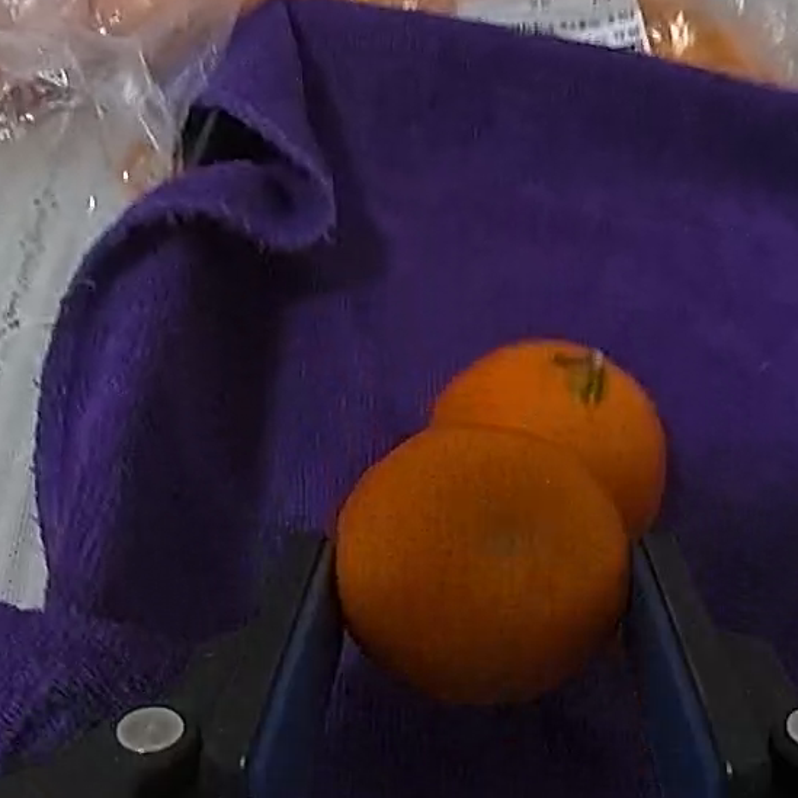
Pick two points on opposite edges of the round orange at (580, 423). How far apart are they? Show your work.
Physical size ≈ 3.7 cm
Opposite edges: (473, 363), (664, 471)
Size in pixels = √((664 - 473)² + (471 - 363)²) = 219 px
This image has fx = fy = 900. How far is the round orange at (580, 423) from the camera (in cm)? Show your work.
Depth = focal length · physical size / size in pixels = 900 · 3.7 / 219 = 15.2 cm
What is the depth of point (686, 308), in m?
0.221
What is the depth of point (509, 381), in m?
0.147
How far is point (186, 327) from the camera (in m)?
0.146
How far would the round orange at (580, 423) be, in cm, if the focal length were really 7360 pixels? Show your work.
Depth = focal length · physical size / size in pixels = 7360 · 3.7 / 219 = 124.3 cm
